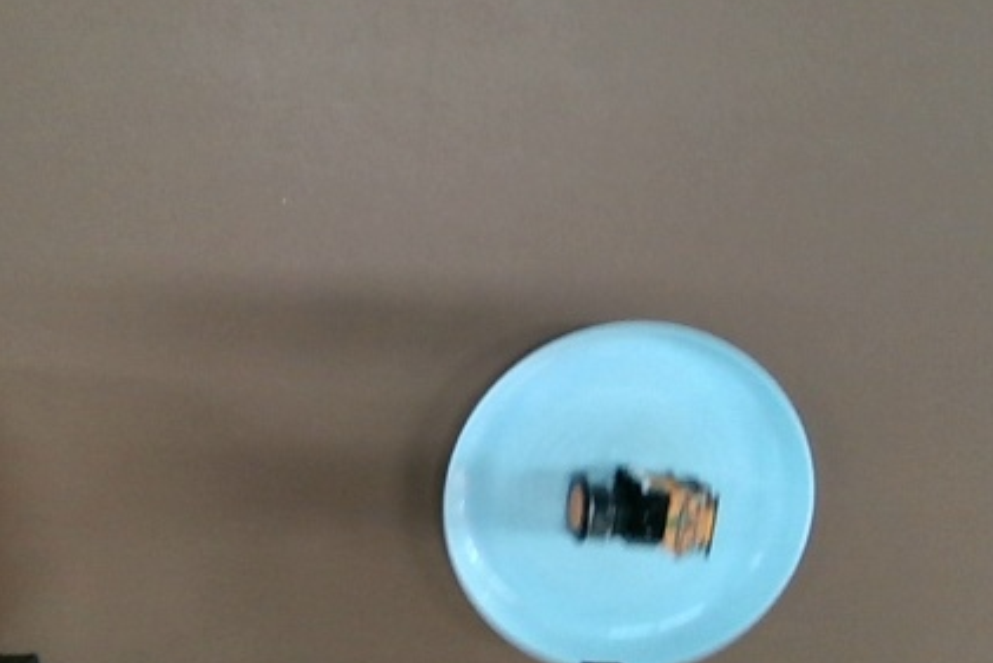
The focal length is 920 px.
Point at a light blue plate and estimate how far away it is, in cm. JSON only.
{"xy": [663, 397], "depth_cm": 45.9}
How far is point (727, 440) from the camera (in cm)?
46.2
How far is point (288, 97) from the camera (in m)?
0.440
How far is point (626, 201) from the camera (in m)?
0.446
